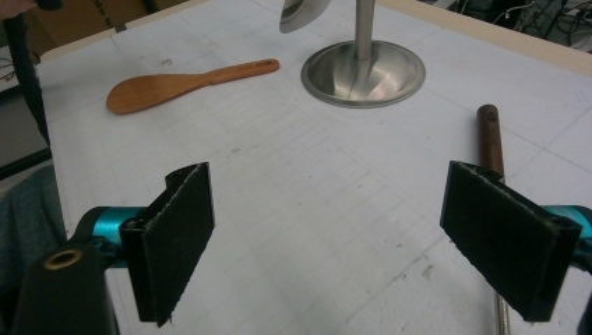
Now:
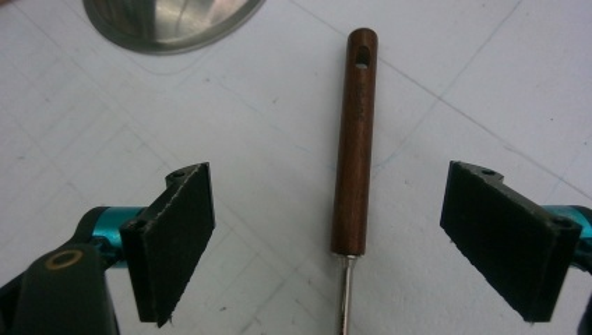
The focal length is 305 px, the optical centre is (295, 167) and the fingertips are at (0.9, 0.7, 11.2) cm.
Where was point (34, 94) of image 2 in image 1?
[266, 117]
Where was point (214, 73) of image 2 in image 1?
[386, 120]
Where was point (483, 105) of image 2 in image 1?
[578, 155]
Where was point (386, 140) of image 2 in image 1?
[509, 165]
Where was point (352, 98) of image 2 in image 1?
[486, 135]
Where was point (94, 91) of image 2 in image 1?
[305, 119]
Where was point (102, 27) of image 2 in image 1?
[313, 90]
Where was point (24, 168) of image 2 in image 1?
[257, 151]
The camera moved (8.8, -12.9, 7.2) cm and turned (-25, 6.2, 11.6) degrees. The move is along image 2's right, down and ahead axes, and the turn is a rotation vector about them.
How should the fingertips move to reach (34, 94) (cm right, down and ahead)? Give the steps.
Match in image 1: (266, 117)
Lens distortion: small
With the camera's turn undone = (266, 117) rotated by (25, -6.2, -11.6) degrees = (196, -30)
Parallax in x = 196 - 34 = 162 px
Pixels from centre = 196 - 295 = -99 px
Depth = (focal length * move right - pixels from centre * move ahead) / parallax = (305 * 8.8 - (-99) * 7.2) / 162 = (2684 - (-712.8)) / 162 = 3396.8 / 162 = 21.0 cm
Right of the camera ≈ -18.3 cm
Down from the camera ≈ -5.1 cm
Offset = (right, down, depth) - fingertips = (-18.3, -5.1, 21.0) - (0.9, 0.7, 11.2) = (-19.2, -5.8, 9.8) cm
Is that point where the fingertips would close? no
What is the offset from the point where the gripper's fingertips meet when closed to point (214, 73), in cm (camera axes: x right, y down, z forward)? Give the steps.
Match in image 1: (386, 120)
Lens distortion: small
With the camera's turn undone = (386, 120) rotated by (25, -6.2, -11.6) degrees = (337, -51)
Parallax in y = -51 - 73 = -124 px
Pixels from centre = -51 - 167 = -218 px
Depth = (focal length * move down - pixels from centre * move ahead) / parallax = (305 * (-12.9) - (-218) * 7.2) / (-124) = (-3934.5 - (-1569.6)) / (-124) = -2364.9 / (-124) = 19.1 cm
Right of the camera = (x - centre x) * depth / focal length = (214 - 295) * 19.1 / 305 = -5.1 cm
Down from the camera = (y - centre y) * depth / focal length = (73 - 167) * 19.1 / 305 = -5.9 cm
Offset = (right, down, depth) - fingertips = (-5.1, -5.9, 19.1) - (0.9, 0.7, 11.2) = (-6.0, -6.6, 7.9) cm
Is that point where the fingertips would close? no
